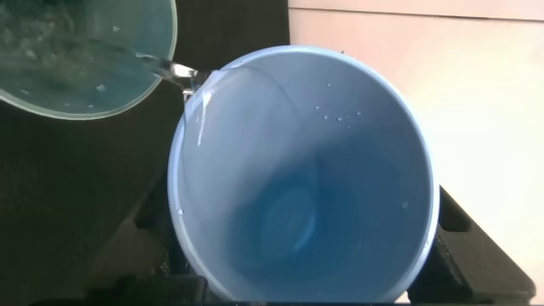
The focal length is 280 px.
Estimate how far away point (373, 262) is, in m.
0.088
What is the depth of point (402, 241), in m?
0.081
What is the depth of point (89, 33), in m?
0.147
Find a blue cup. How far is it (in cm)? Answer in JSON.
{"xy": [303, 185], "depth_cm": 12.8}
